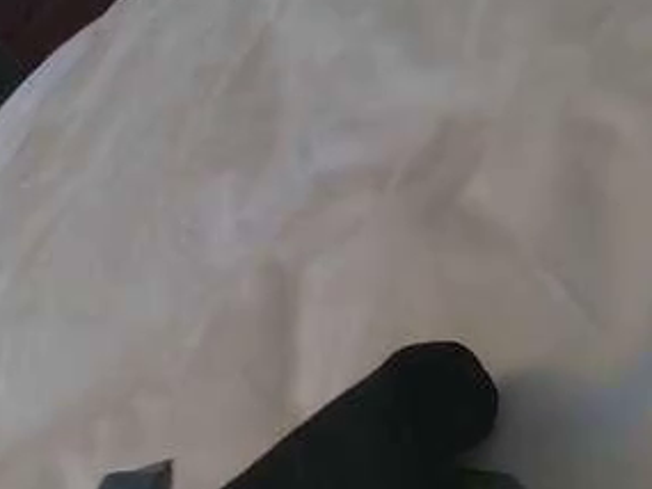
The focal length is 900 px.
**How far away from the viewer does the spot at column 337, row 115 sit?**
17.4 inches

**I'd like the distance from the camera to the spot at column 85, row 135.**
31.8 inches

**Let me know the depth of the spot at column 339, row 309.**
12.2 inches

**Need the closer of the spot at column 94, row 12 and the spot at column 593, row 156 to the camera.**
The spot at column 593, row 156

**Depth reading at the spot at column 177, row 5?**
36.4 inches

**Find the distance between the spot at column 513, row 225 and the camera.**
10.3 inches

